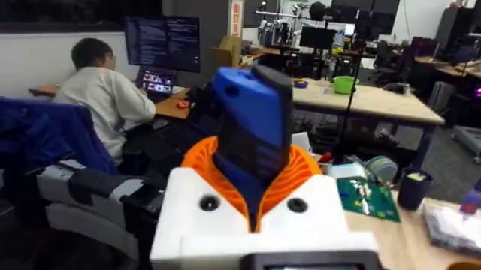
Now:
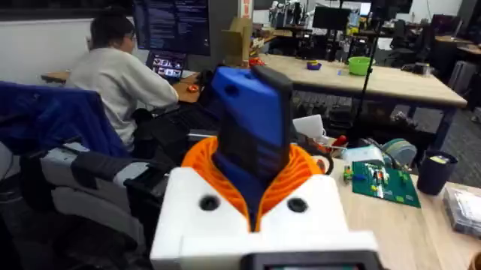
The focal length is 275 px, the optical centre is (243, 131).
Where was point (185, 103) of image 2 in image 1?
[174, 119]
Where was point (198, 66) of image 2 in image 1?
[188, 82]
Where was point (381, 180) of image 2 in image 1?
[363, 196]
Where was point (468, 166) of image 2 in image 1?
[448, 183]
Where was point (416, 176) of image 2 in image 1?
[397, 192]
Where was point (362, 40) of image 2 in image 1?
[346, 61]
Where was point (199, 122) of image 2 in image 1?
[189, 138]
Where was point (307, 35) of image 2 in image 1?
[294, 54]
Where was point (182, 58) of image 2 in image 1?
[172, 75]
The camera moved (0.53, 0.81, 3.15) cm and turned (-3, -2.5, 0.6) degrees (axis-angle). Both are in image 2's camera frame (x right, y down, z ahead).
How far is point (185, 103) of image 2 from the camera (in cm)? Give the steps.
In image 1: (174, 119)
Lens distortion: small
Corrected for the turn = (174, 119) rotated by (3, 2.5, -0.6) degrees = (186, 105)
Disparity in y = 105 - 103 = 2 px, too small to triangulate
Estimated depth ≈ 164.6 cm
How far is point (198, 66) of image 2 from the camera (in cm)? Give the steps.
In image 1: (188, 82)
Lens distortion: small
Corrected for the turn = (188, 82) rotated by (3, 2.5, -0.6) degrees = (199, 68)
Disparity in y = 68 - 66 = 2 px, too small to triangulate
Estimated depth ≈ 222.9 cm
